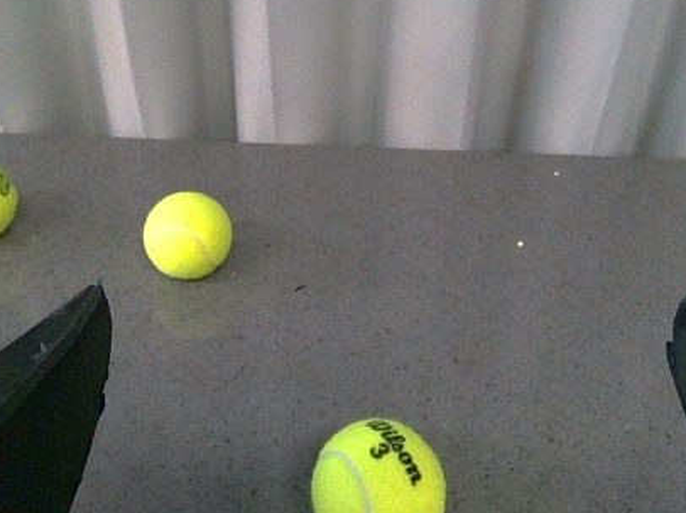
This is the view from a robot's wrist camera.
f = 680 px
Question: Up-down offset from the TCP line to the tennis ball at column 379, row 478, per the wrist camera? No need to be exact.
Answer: down by 22 centimeters

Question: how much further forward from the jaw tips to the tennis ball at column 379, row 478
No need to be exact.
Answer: 12 centimeters

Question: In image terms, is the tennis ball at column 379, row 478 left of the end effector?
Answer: no

